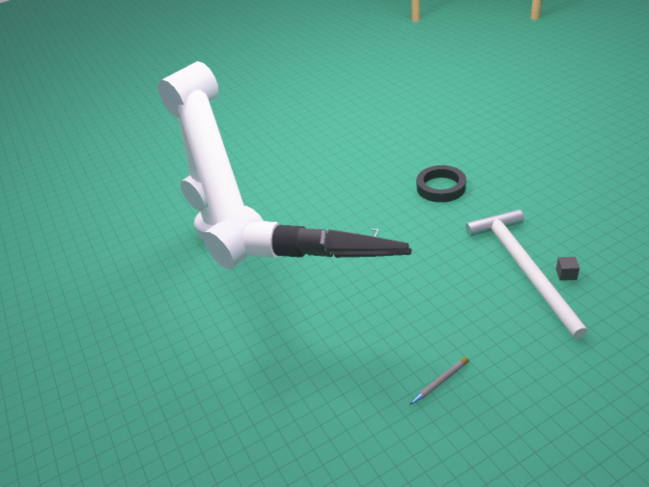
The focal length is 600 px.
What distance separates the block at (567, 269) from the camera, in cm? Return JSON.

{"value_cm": 107.8}

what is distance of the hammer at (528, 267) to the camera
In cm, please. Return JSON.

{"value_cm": 109.8}

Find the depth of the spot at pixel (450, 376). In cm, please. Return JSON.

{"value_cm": 96.1}

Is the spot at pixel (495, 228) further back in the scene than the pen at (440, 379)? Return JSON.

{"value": true}

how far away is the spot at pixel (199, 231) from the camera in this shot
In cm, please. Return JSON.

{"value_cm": 127.3}

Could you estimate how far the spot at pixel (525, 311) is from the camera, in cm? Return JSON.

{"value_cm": 105.2}

